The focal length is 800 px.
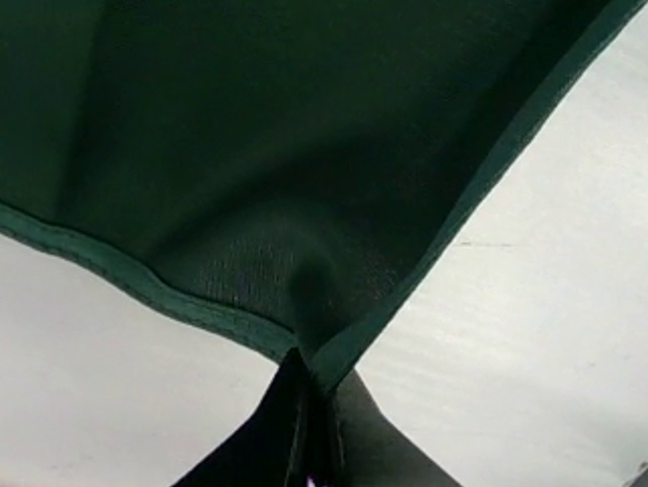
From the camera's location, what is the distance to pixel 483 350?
0.661 feet

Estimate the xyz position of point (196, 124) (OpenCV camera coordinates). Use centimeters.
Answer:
(-2.6, -2.5, 16.6)

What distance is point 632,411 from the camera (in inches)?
8.36

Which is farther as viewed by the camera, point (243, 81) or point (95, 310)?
point (95, 310)

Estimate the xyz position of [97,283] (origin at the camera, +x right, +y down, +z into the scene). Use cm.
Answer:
(-5.4, 1.0, 19.1)

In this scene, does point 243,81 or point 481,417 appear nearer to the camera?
point 243,81

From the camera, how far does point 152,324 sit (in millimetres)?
198

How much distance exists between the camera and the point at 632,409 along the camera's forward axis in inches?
8.34

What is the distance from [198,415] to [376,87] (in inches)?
4.13

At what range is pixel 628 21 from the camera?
6.02 inches

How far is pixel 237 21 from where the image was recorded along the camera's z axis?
0.154m

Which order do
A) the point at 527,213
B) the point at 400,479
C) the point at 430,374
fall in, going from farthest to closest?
the point at 430,374 > the point at 527,213 > the point at 400,479

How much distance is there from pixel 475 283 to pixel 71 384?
109 mm

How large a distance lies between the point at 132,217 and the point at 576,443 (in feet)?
0.446

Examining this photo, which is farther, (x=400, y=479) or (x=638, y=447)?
(x=638, y=447)

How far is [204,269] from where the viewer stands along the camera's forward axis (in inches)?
7.22

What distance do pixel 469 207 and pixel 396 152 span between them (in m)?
0.021

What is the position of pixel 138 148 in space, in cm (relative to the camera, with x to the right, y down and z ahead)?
(-3.9, -2.0, 16.8)

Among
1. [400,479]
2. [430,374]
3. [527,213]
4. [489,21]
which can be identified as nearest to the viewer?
[400,479]

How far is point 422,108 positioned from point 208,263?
6.0cm

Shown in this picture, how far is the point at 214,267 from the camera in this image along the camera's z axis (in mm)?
183

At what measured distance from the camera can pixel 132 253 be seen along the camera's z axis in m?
0.182

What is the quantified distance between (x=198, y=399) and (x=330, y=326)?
4.9 centimetres
